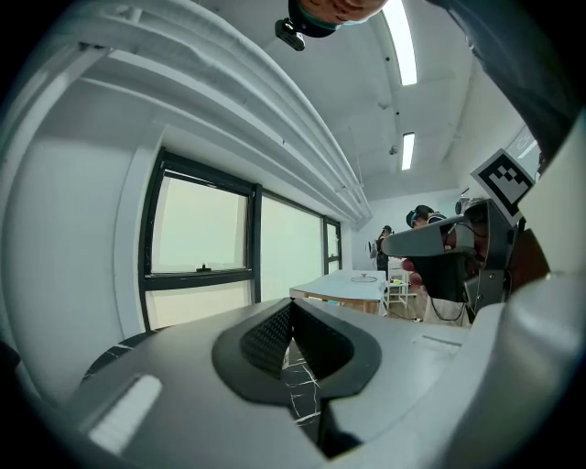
Report the depth value at the surface at [351, 278]. [m]
=> 1.63
From the viewpoint of this shot, is the surface at [249, 204] under 2 metres away? Answer yes or no.
=> Yes
I need to know: is the surface at [327, 198] nearer the camera than the surface at [341, 235] is? Answer yes or no.
=> Yes
